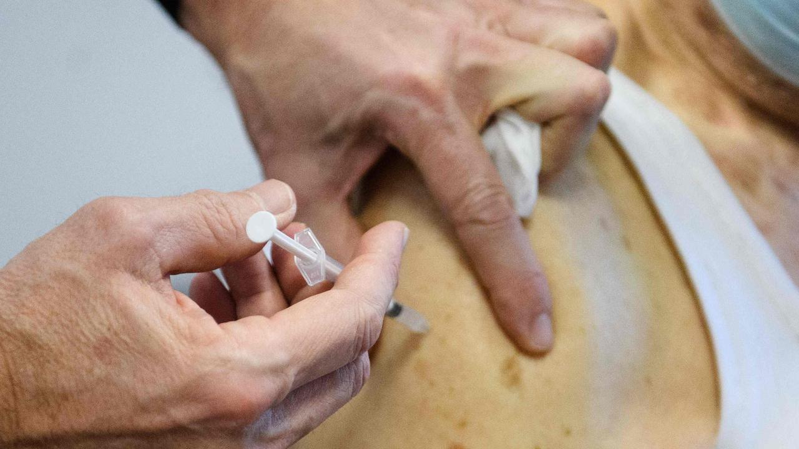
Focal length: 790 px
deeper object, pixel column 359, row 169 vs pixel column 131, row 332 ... Pixel column 359, row 169
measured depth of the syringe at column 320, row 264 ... 27.6 cm
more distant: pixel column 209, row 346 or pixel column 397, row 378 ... Pixel column 397, row 378
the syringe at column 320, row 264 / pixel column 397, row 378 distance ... 6.8 cm
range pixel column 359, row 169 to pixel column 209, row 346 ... 13.1 cm
